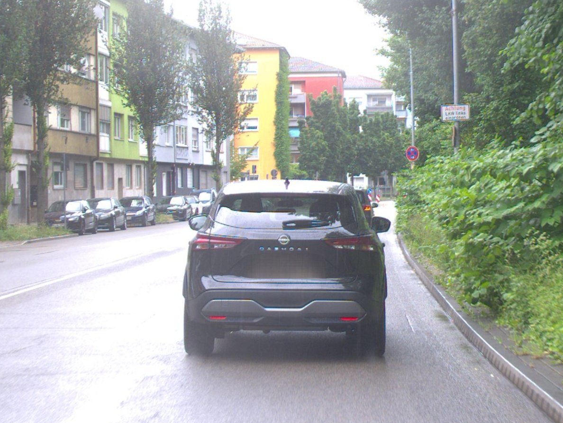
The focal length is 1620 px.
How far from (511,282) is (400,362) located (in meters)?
4.01

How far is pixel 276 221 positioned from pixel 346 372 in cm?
138

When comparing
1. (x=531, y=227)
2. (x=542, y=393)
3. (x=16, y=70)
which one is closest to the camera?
(x=542, y=393)

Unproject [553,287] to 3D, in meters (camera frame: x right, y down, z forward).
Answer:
(2.63, 0.74, 15.70)

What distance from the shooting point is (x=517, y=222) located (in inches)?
702

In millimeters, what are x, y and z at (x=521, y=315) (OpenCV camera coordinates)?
(2470, 1064, 16667)

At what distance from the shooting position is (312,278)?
13.5 meters

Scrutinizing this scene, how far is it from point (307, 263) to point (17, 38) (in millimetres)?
40782

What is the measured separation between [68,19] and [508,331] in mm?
45965

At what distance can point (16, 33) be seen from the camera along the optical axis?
52.9 meters

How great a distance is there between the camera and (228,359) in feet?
47.0

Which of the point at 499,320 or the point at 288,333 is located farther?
the point at 499,320

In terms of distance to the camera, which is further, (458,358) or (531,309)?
(531,309)

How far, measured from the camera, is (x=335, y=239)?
13.6 meters

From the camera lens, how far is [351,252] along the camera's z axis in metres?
13.5

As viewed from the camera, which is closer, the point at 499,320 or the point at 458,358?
the point at 458,358

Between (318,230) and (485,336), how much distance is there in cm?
343

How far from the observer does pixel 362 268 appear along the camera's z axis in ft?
44.5

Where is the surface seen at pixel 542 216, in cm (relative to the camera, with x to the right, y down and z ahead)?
(264, 5, 1636)

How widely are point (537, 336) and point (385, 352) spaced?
5.98 feet

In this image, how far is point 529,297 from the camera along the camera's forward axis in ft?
50.7

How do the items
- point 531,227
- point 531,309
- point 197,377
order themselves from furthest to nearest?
1. point 531,227
2. point 531,309
3. point 197,377

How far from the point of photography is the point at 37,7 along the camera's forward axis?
55096mm
